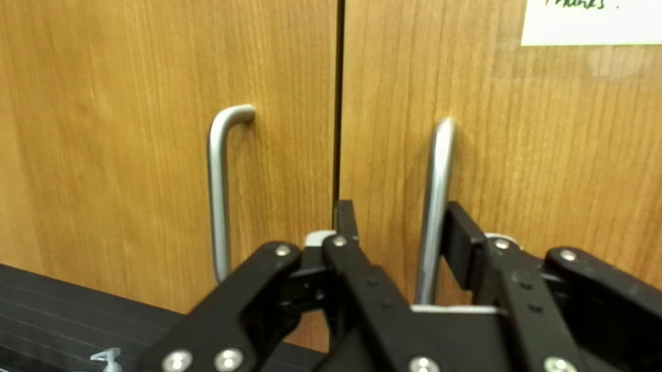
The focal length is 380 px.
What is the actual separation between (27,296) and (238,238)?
875 mm

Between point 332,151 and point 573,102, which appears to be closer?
point 573,102

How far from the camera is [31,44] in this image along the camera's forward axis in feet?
0.80

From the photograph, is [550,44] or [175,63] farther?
[175,63]

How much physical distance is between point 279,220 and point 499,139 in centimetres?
12.0

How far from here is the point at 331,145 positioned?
0.19 metres

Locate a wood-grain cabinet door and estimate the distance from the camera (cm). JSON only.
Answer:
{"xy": [547, 155], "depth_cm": 15.5}

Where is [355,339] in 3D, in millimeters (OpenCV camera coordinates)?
(5, 35, 87)

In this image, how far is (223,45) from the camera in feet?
0.64

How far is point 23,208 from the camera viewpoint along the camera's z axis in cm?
29.3

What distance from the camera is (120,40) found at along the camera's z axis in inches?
8.52

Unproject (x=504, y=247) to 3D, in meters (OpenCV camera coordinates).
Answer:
(0.057, 0.020, 0.125)

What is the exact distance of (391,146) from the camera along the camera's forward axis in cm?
17.6

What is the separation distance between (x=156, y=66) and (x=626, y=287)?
0.23m

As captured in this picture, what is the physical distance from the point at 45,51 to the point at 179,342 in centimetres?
24.7

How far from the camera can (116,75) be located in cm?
22.4

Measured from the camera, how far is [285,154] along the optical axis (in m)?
0.20

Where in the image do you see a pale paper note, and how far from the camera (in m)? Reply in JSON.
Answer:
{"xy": [595, 27], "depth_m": 0.137}

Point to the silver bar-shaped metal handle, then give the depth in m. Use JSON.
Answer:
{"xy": [436, 209], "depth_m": 0.145}

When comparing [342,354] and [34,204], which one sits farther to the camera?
[34,204]

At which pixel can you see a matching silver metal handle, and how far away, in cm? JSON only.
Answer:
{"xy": [219, 191], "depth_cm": 18.1}
